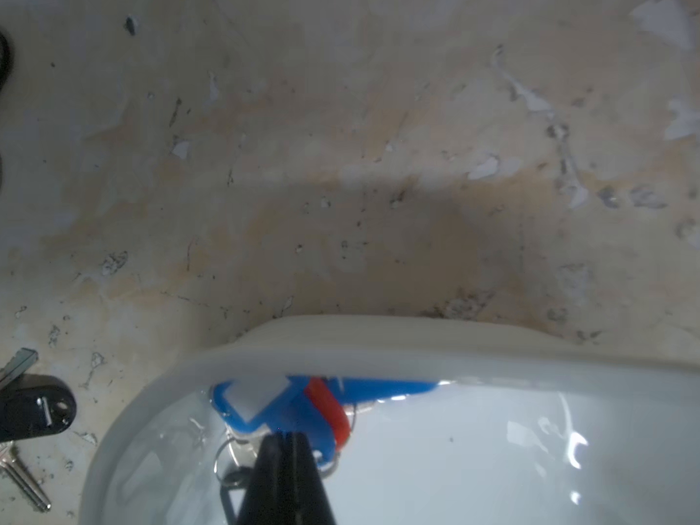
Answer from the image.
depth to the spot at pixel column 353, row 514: 13.7 cm.
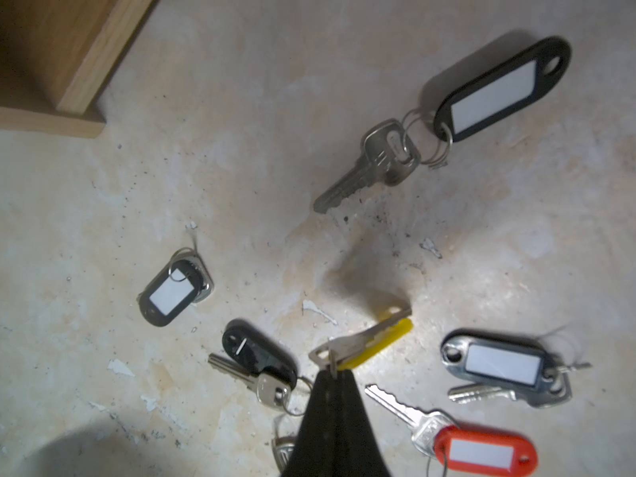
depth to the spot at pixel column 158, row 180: 14.7 cm.
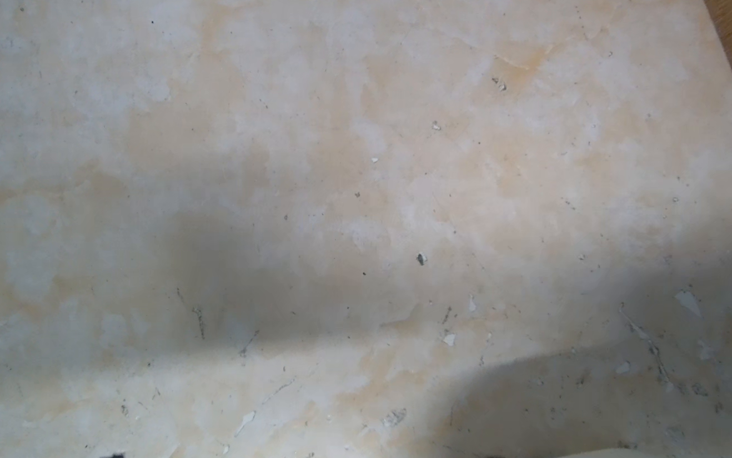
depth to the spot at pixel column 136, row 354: 17.4 cm.
